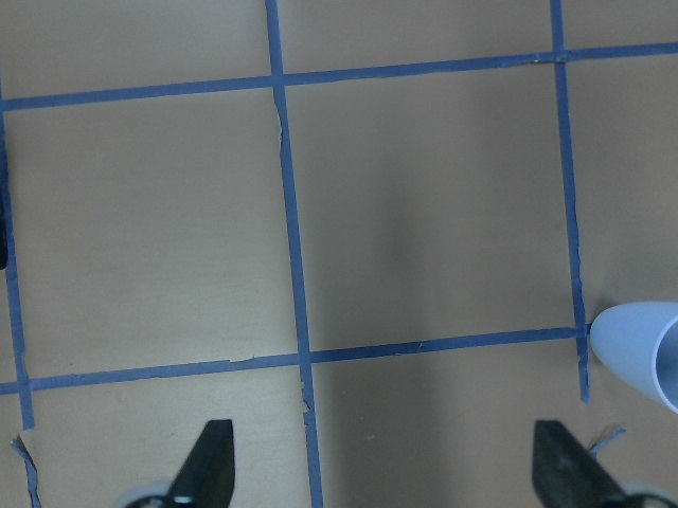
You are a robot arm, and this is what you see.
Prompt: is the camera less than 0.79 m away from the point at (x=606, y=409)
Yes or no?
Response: yes

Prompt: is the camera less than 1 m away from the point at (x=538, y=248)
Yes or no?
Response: yes

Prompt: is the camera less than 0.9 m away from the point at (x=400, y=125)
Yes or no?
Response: yes

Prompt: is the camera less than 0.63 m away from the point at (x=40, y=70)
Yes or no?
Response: yes

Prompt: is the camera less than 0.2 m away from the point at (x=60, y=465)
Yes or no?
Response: no

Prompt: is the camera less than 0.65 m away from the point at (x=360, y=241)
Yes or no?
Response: yes

